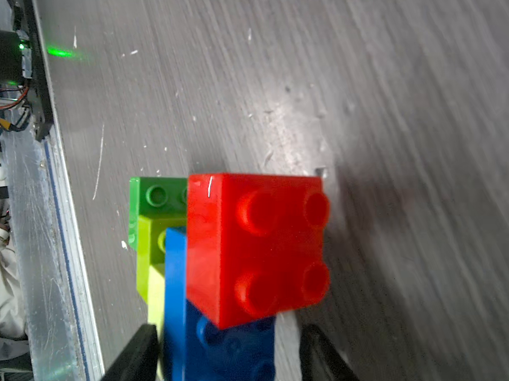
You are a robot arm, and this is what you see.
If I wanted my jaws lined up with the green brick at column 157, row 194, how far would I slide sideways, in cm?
4 centimetres left.
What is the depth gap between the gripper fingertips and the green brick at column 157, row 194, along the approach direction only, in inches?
About 2 inches along the axis.
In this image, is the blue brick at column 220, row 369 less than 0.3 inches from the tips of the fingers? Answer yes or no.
no
